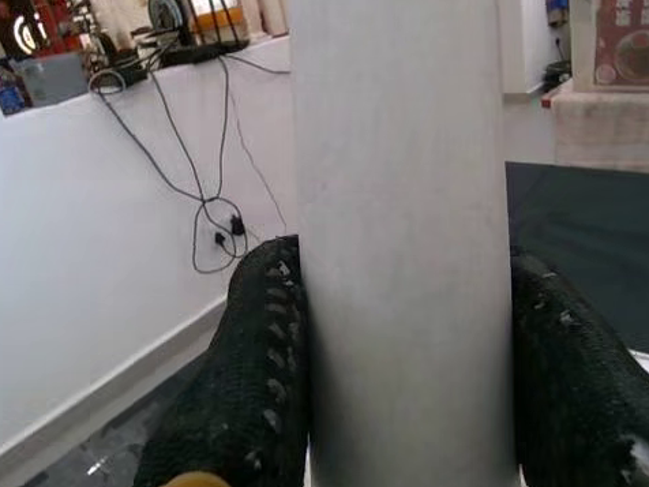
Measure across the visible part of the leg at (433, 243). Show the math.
Actual size ≈ 3.0 cm
Opposite edges: (301, 250), (508, 240)
Size in pixels = √((508 − 301)² + (250 − 240)²) = 207 px
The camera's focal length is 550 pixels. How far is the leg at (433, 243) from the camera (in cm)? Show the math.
Distance = focal length × actual size ÷ size in pixels = 550 × 3.0 ÷ 207 = 8.0 cm
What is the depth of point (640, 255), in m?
0.497
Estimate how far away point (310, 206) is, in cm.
7.9
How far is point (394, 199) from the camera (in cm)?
7.2
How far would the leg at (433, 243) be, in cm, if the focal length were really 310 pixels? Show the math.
Distance = focal length × actual size ÷ size in pixels = 310 × 3.0 ÷ 207 = 4.5 cm
